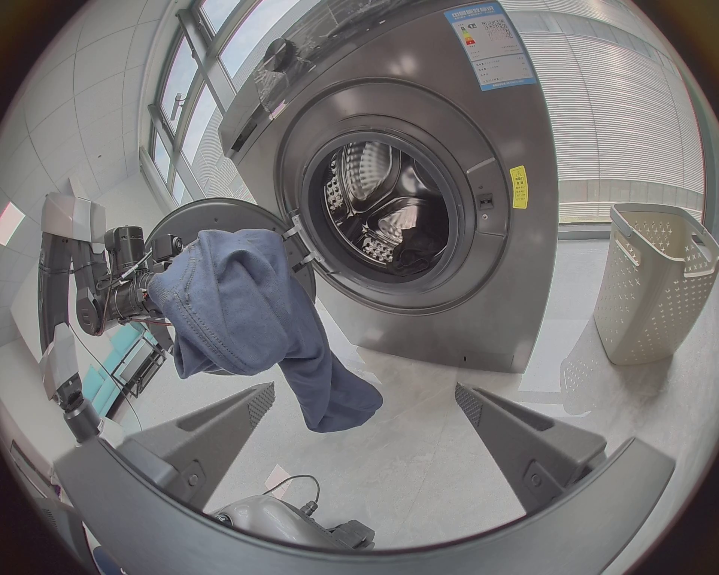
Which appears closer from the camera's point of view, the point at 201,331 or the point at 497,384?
the point at 201,331

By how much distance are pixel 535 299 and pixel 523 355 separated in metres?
0.177

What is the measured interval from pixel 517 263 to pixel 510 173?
0.135 meters

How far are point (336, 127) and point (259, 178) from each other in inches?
9.31

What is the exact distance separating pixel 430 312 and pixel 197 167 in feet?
8.759

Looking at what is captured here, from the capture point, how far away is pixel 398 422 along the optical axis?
0.460 meters

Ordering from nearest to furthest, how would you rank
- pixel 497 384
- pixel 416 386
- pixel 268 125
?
pixel 268 125, pixel 497 384, pixel 416 386

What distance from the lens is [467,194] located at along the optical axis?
22.8 cm

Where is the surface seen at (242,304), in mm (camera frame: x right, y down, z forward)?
(-90, 13, 133)

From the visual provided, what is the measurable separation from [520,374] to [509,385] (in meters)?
0.045

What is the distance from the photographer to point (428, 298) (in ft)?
1.294

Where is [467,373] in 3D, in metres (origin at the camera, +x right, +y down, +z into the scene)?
(0.306, 0.247, 0.484)

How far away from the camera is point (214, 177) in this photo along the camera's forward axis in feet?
5.088

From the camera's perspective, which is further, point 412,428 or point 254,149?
point 412,428

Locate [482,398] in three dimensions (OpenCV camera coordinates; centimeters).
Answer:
(5.8, 5.3, 7.5)

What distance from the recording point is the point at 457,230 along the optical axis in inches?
10.55

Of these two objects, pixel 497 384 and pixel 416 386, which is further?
pixel 416 386

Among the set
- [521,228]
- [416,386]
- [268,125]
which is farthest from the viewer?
[416,386]

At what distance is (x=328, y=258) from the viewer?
467mm

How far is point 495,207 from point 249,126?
458 mm

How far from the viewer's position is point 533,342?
31.2 centimetres

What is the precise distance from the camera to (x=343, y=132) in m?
0.243

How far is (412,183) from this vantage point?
1.645ft
